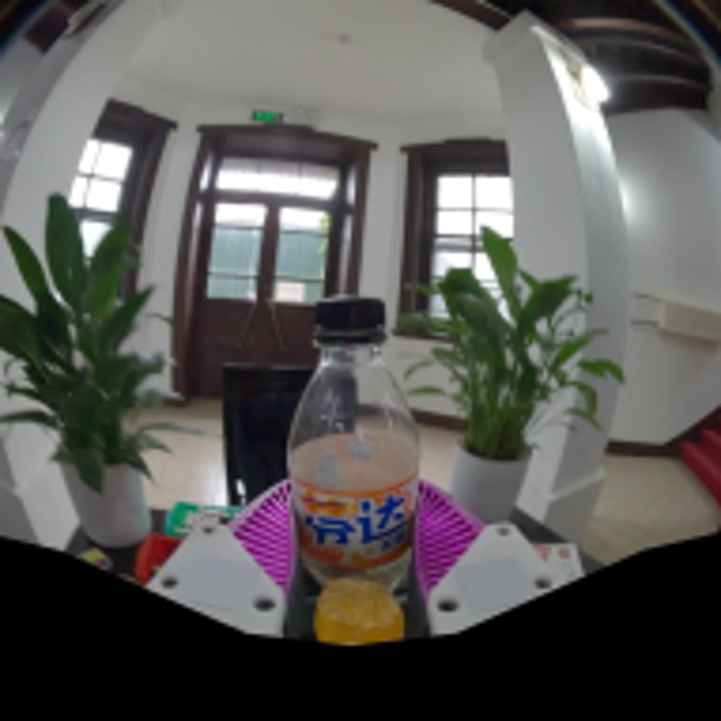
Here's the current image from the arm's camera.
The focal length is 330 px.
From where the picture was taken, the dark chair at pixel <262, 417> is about 91 cm away.
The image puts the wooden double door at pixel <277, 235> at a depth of 335 cm.
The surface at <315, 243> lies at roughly 350 cm from the camera.
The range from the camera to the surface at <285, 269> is 347 cm.
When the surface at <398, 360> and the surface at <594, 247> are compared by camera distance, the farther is the surface at <398, 360>.
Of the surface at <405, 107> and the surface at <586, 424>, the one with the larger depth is the surface at <405, 107>.
